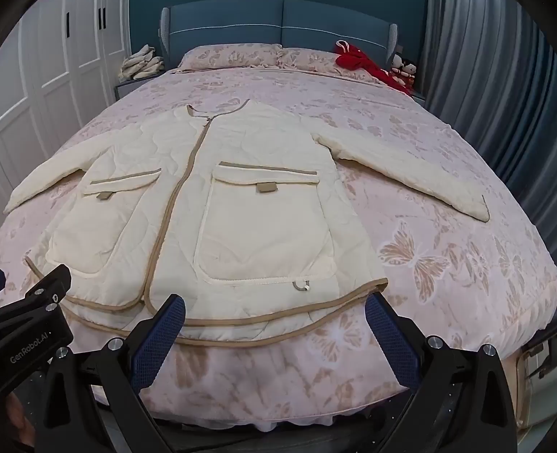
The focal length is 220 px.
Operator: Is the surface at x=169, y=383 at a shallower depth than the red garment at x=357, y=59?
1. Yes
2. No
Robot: 1.
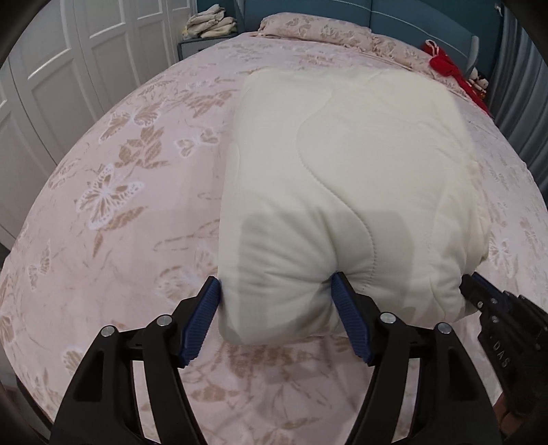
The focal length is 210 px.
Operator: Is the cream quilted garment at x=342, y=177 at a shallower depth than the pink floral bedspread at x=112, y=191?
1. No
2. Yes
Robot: 2.
